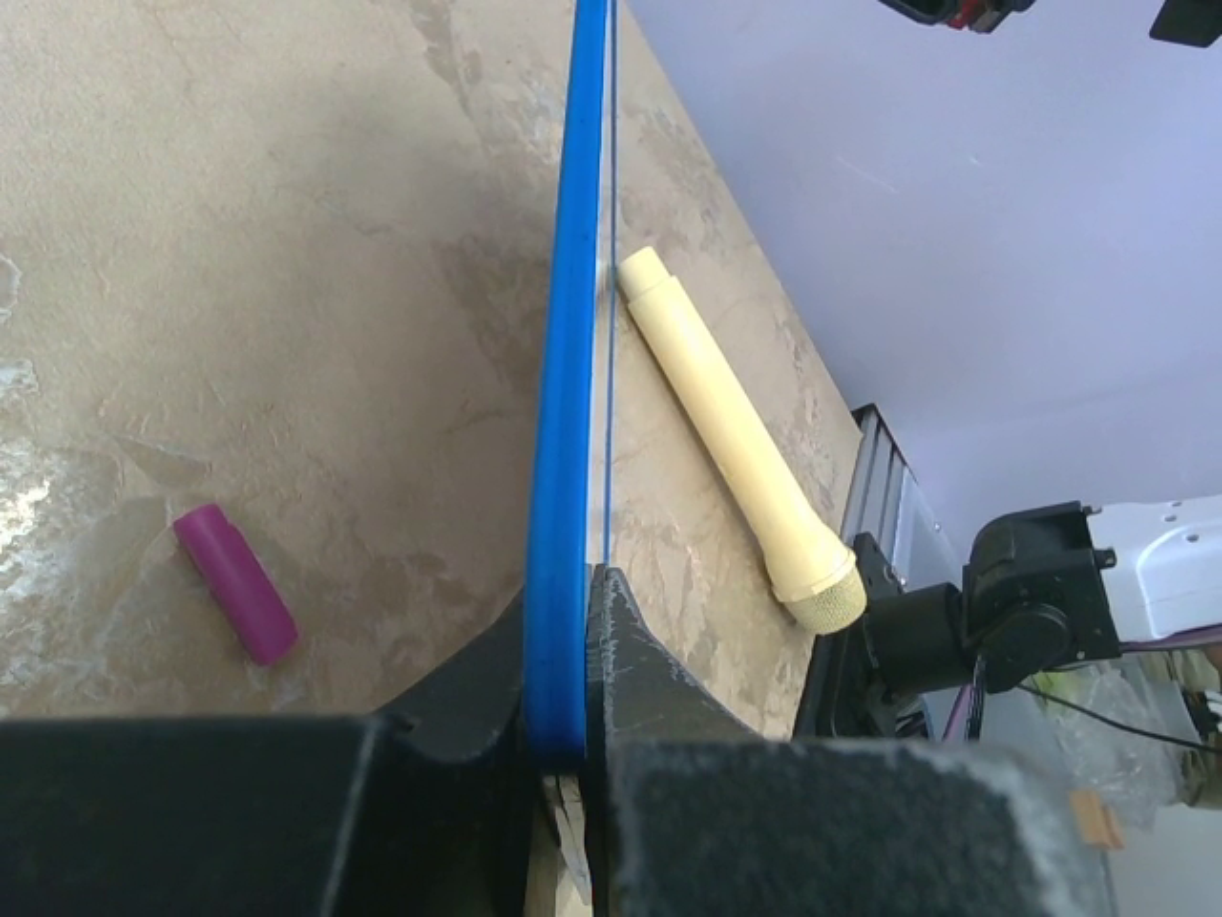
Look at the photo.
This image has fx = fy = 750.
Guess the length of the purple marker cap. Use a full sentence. In real life, the purple marker cap is about 4.2 cm long.
